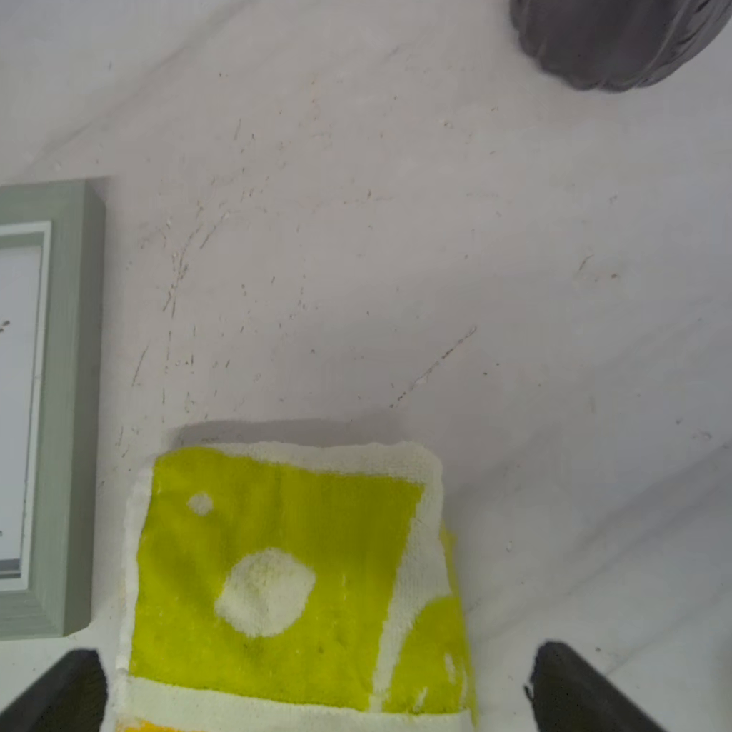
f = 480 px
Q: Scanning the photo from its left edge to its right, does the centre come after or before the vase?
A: Before.
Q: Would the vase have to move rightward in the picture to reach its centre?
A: No.
